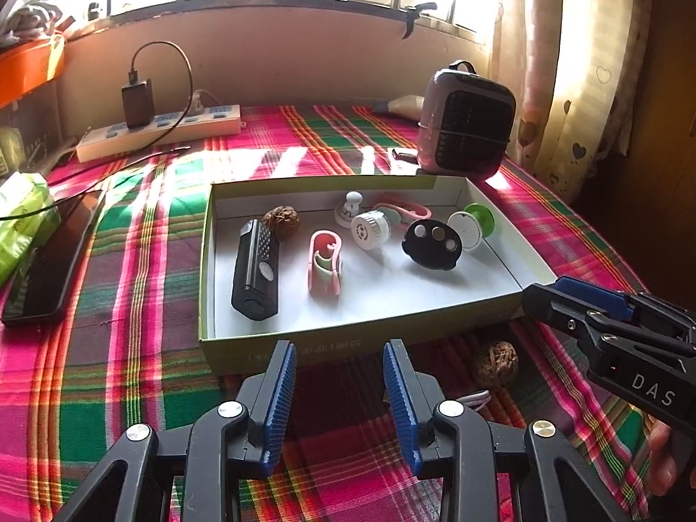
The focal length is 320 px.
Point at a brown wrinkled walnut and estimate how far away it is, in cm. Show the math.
Position in the image: (281, 220)
Endpoints: (272, 209), (293, 234)
Span in pixels = √((293 - 272)² + (234 - 209)²) = 33 px
Physical span ≈ 2.4 cm
Depth = focal length · physical span / span in pixels = 320 · 2.4 / 33 = 23.3 cm
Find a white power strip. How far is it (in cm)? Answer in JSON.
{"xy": [215, 121], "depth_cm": 37.3}
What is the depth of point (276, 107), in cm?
50.1
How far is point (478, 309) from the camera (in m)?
0.177
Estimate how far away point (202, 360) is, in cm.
16.3
